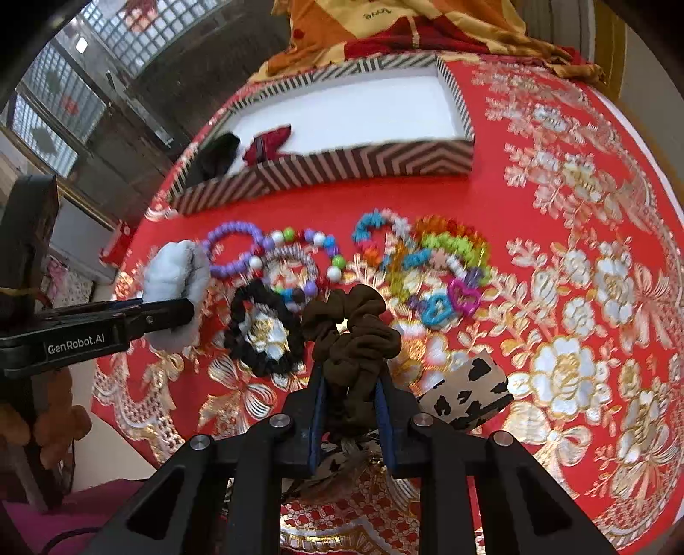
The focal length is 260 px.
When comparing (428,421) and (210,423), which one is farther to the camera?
(210,423)

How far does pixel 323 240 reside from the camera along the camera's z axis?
18.4 centimetres

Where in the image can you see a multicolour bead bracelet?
[308,255]

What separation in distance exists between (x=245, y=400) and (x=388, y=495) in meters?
0.113

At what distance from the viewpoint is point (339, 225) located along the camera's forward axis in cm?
19.4

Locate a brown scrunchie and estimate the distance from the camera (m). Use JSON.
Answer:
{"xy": [354, 333], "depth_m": 0.112}

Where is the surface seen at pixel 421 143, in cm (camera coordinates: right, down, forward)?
(5.4, -11.2, 15.6)

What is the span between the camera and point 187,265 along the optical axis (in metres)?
0.163

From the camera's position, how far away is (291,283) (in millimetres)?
188

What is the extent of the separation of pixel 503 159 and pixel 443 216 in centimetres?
9.3

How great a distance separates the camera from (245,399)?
16.6 cm

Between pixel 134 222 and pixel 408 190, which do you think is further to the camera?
pixel 134 222

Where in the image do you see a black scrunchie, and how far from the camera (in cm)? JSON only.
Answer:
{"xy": [260, 328], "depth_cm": 18.2}

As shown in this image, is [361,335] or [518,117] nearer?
[361,335]

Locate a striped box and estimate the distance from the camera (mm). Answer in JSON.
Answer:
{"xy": [354, 164], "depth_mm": 187}

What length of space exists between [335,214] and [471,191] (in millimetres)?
109

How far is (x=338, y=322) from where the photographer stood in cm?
12.6

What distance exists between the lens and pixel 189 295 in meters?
0.166

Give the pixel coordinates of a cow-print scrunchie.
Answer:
(465, 392)

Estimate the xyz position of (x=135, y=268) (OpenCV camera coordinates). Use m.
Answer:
(-0.292, -0.048, 0.280)

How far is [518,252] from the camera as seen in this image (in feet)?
0.480

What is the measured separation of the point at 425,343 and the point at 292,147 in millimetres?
246
